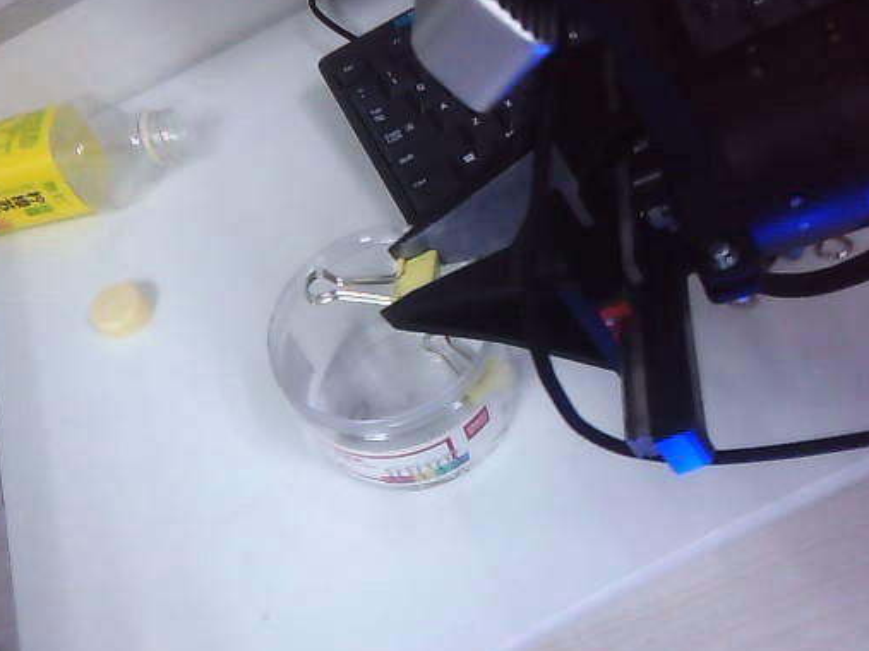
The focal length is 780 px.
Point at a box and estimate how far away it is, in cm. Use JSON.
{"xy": [388, 358], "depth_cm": 39.1}
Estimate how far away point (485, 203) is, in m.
0.261
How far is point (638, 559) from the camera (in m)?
0.312
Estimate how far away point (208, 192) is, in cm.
49.2
